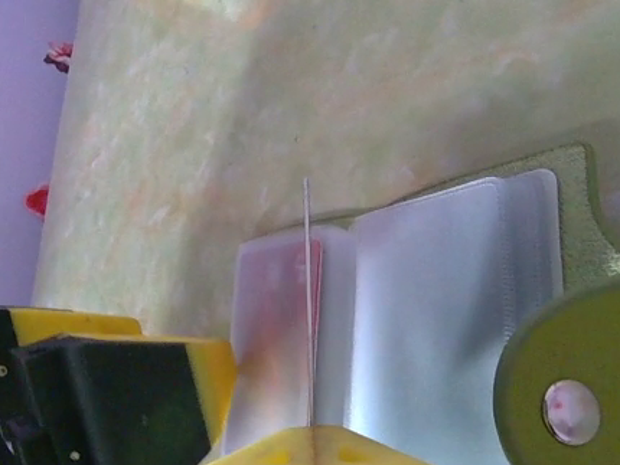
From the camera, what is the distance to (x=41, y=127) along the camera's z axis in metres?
0.65

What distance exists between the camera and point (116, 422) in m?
0.16

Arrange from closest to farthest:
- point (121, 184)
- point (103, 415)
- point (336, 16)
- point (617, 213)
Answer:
point (617, 213) → point (103, 415) → point (336, 16) → point (121, 184)

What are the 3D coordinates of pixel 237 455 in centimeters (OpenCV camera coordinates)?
(-1.1, 3.2, 8.0)

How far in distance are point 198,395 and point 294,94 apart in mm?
128

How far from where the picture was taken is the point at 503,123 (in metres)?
0.15

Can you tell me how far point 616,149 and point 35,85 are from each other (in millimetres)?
663

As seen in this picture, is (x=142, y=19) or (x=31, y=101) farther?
(x=31, y=101)

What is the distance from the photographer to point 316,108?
0.728 feet

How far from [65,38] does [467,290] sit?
673mm

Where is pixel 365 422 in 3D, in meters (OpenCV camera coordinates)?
(0.015, 0.053, 0.155)

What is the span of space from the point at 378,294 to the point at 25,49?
0.64 metres

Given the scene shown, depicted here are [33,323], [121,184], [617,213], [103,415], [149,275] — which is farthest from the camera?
[121,184]

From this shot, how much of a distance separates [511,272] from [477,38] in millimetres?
76

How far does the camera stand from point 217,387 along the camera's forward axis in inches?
7.23

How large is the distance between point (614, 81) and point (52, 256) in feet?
1.63

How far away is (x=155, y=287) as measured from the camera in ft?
1.04

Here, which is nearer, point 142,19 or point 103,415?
point 103,415

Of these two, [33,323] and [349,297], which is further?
[33,323]

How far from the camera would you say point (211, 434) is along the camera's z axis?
0.18m

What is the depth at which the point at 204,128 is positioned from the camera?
0.986ft

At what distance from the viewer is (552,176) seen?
4.83 inches

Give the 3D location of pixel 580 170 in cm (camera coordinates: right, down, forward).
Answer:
(5.9, -1.3, 12.2)
